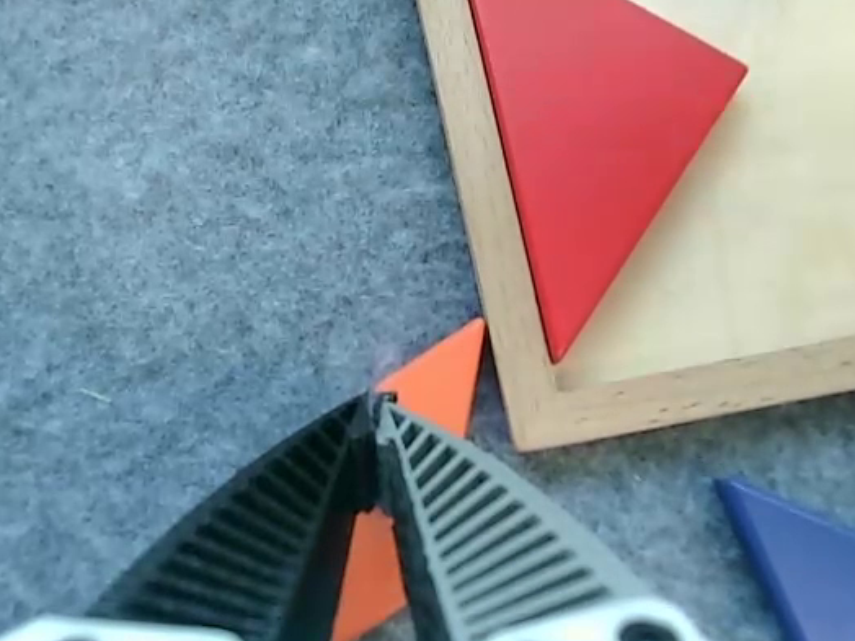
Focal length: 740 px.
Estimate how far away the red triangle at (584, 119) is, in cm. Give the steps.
Physical span ≈ 4.5 cm
Endpoints: (502, 138), (736, 85)
Span in the image = √((736 - 502)² + (138 - 85)²) = 240 px
Distance from the camera = focal length × physical span / span in the image = 740 × 4.5 / 240 = 13.9 cm
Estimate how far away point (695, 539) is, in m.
0.14
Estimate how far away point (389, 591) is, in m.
0.13
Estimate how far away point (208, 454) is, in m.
0.14
